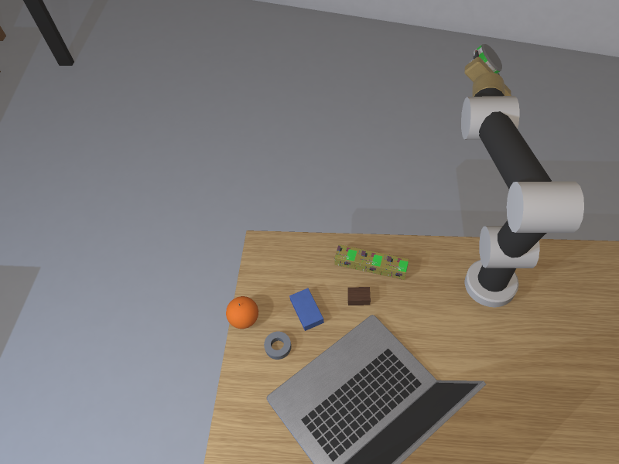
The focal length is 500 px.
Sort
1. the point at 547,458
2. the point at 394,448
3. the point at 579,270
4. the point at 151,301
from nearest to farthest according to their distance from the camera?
the point at 394,448 < the point at 547,458 < the point at 579,270 < the point at 151,301

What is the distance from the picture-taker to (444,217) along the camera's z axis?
223.1 cm

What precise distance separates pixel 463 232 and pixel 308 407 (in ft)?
4.286

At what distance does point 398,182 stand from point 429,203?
0.179m

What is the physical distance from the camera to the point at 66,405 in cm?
184.6

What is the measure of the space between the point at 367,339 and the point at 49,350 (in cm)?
140.5

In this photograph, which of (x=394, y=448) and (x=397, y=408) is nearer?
(x=394, y=448)

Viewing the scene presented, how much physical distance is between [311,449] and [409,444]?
25.5 centimetres

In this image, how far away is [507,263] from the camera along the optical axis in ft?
3.659

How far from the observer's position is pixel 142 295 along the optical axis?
2.094 m

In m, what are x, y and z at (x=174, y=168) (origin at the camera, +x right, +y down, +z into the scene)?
(-0.673, -0.314, 2.503)

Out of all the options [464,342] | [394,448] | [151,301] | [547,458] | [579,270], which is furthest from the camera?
[151,301]

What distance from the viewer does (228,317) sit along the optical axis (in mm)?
1226

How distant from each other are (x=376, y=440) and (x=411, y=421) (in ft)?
0.298

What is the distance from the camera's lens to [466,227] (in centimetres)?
219.3

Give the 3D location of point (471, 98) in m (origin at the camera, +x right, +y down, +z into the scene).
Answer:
(0.363, -0.299, 1.126)

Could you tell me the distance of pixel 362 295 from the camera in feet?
4.166

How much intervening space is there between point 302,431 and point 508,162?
71.6 centimetres

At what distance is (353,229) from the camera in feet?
7.299

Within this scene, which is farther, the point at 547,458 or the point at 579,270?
the point at 579,270

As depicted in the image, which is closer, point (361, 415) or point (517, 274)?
point (361, 415)

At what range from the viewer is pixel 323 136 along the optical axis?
2.571 m

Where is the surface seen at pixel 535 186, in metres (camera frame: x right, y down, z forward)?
(0.408, -0.082, 0.909)
